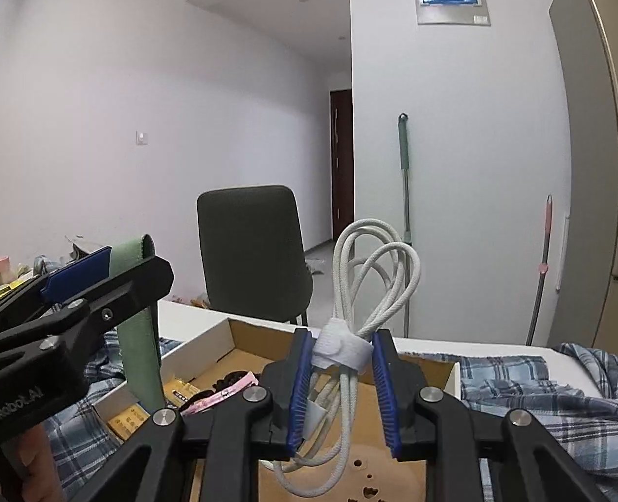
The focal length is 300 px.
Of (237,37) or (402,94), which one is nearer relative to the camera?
(402,94)

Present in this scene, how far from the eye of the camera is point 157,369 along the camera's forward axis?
4.81 inches

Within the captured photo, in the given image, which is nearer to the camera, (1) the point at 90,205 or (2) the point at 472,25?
(2) the point at 472,25

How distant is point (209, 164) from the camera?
2.174m

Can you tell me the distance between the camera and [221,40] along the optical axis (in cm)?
199.7

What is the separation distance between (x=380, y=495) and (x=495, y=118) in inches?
50.44

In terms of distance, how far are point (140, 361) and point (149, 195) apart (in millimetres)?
1911

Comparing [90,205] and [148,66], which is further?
[148,66]

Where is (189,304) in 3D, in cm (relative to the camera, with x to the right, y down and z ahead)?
(-84.7, 36.8, 198.7)

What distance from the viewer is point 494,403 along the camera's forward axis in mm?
201

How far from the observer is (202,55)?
6.109 ft

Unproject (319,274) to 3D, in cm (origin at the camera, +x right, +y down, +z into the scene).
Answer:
(10.8, 24.0, 305.0)

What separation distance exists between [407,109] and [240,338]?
1169 millimetres

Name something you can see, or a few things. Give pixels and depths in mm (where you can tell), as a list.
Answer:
- coiled white cable (363, 295)
- dark chair (253, 251): 1024 mm
- blue plaid shirt (559, 412): 149 mm

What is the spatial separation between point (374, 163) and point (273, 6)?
1905 millimetres

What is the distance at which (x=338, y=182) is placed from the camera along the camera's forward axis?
13.419 feet

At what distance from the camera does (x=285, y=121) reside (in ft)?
9.949

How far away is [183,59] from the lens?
172.8cm
